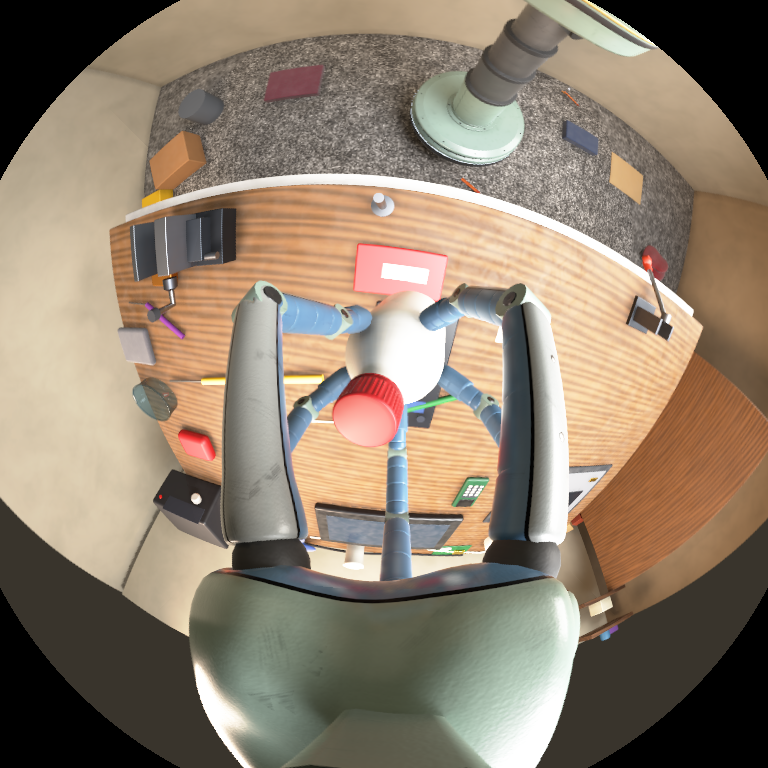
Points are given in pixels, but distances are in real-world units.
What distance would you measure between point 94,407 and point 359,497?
63.06 inches

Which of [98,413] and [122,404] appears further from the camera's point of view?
[122,404]

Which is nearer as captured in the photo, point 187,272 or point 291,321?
point 291,321

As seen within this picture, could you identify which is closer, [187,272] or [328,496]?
[187,272]

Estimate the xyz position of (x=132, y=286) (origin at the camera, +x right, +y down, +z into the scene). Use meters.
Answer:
(-0.753, -0.292, 0.486)

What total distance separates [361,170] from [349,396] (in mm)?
1254

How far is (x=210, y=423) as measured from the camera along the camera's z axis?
758 millimetres

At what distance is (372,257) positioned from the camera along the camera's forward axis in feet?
1.536

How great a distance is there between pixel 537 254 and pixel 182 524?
1654 millimetres

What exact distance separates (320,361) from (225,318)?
27.0cm

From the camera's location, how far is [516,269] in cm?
46.9

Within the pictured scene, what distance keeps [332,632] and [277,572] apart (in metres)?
0.012

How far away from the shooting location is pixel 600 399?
640mm

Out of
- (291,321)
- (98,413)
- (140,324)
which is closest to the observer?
(291,321)

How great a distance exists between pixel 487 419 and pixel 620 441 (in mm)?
1119

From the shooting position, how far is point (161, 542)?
111.5 centimetres

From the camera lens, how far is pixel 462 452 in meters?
0.768

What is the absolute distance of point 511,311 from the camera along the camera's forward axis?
68 mm

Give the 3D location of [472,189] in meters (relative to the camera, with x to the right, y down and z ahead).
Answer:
(0.399, -0.876, 0.906)

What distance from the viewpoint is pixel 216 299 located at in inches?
20.69

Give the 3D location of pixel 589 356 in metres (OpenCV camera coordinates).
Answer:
(0.566, -0.076, 0.564)

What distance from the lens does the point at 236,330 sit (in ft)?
0.199

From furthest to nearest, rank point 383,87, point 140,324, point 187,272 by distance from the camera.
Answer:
1. point 383,87
2. point 140,324
3. point 187,272
